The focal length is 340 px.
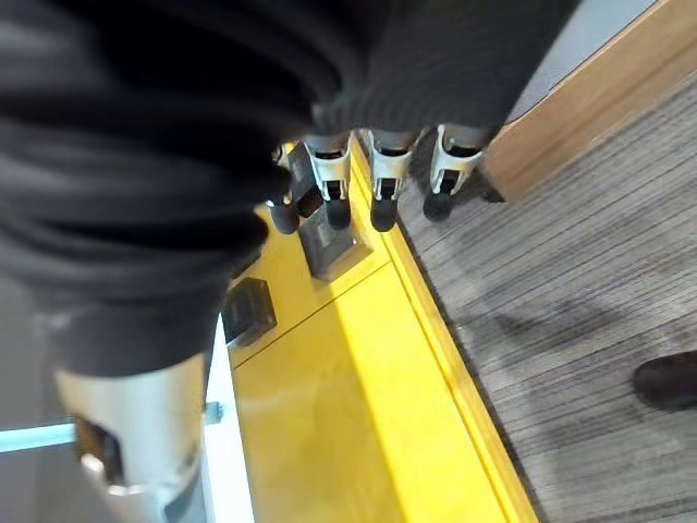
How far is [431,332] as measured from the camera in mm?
466

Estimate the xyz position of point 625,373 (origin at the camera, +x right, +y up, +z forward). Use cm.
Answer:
(47.2, -15.2, 55.4)

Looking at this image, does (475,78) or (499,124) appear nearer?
(475,78)

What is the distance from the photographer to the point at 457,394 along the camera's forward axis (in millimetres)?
436

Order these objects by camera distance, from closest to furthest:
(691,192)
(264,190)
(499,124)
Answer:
(264,190)
(499,124)
(691,192)

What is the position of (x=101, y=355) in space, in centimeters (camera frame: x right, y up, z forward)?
(-4.0, -1.4, 6.1)

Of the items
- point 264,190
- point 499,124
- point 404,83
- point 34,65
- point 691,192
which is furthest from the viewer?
point 691,192

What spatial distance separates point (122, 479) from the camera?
7.9 centimetres

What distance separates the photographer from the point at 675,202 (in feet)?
1.78

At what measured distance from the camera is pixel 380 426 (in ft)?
1.63

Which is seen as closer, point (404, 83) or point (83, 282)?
point (83, 282)

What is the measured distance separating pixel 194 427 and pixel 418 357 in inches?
16.84

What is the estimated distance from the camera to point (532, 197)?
673 millimetres

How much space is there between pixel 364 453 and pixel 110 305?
0.52 metres

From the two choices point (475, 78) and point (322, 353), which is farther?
point (322, 353)

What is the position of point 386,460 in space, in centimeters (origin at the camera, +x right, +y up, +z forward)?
(7.6, -25.5, 48.5)

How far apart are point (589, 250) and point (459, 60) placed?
677 millimetres

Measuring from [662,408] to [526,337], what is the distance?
0.21 m

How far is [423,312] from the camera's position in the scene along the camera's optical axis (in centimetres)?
47.7

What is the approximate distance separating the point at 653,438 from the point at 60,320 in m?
0.75

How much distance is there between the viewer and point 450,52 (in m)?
0.07

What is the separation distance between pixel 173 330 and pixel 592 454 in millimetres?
736

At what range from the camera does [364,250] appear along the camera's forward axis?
54.0cm
